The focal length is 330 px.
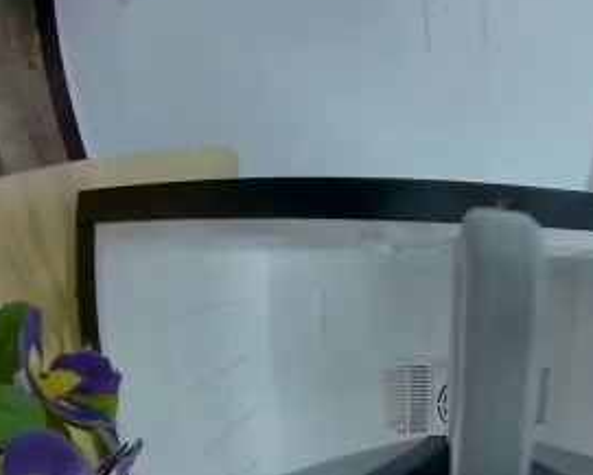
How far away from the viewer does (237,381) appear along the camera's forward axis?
34.0cm

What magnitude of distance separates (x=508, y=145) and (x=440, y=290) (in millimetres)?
394

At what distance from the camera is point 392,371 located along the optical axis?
1.149 feet

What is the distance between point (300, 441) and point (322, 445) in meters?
0.03

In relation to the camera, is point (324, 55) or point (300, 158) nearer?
point (324, 55)

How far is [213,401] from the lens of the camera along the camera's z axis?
29.6cm

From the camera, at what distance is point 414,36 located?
20.37 inches

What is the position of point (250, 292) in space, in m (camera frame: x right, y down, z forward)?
(-0.050, 0.058, 0.375)

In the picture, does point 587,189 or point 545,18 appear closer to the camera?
point 545,18

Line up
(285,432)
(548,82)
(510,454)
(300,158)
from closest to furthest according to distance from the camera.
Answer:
(510,454) < (285,432) < (548,82) < (300,158)

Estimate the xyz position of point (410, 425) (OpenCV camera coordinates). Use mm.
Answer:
(119, 225, 339)

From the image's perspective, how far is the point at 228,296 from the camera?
12.46 inches

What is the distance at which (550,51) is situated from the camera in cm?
43.1

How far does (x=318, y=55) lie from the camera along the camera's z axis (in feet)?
1.94

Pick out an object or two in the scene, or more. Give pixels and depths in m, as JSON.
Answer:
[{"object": "shelf", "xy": [309, 355], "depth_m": 0.382}]

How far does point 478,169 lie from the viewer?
1.886 ft

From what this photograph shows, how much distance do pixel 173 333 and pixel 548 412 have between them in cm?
40.3

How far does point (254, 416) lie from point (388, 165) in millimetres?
496
